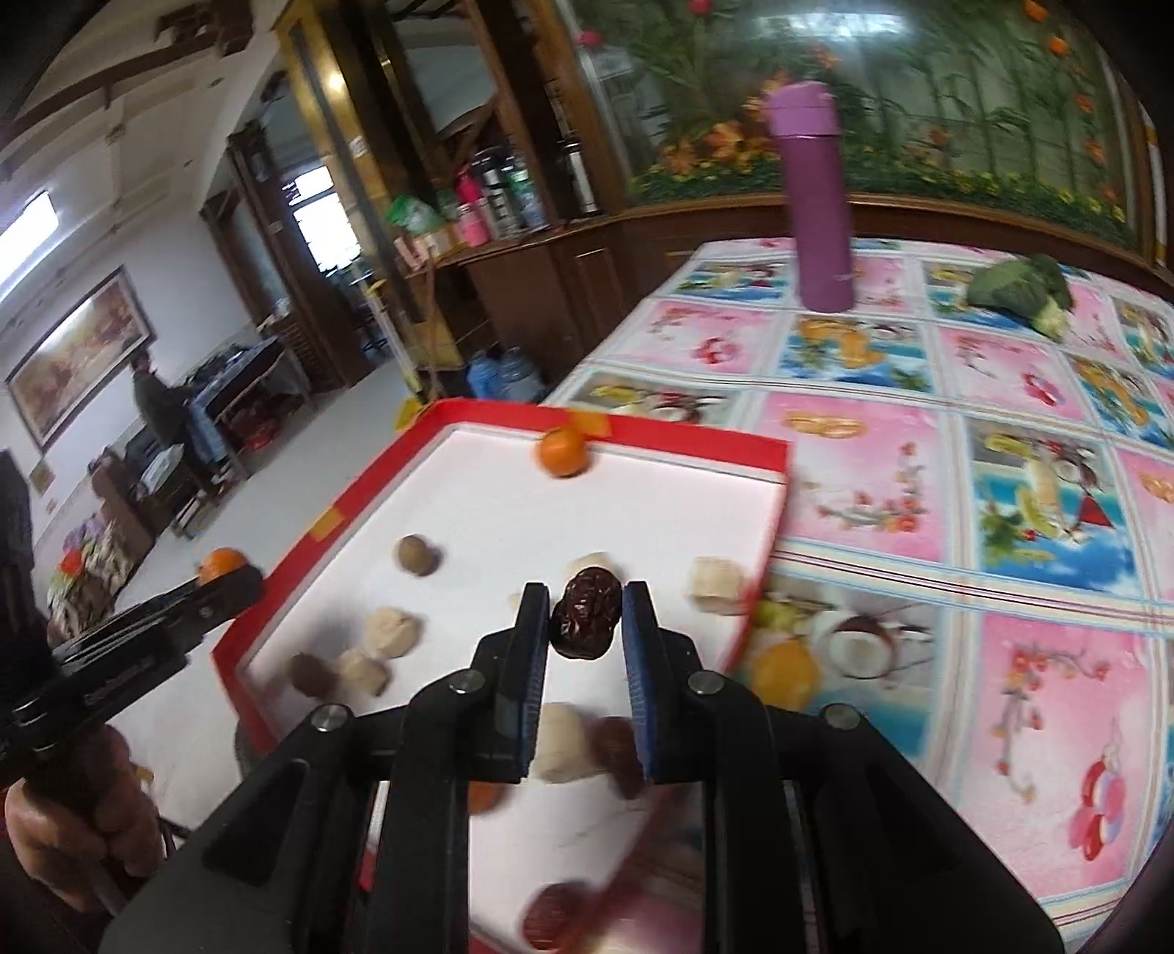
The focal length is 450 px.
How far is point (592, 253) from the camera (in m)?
1.37
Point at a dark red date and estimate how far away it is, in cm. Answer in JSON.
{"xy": [583, 614], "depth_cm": 11.9}
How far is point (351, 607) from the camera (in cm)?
24.1
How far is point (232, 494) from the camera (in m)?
2.68
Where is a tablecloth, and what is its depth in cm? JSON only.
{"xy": [954, 455], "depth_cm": 20.2}
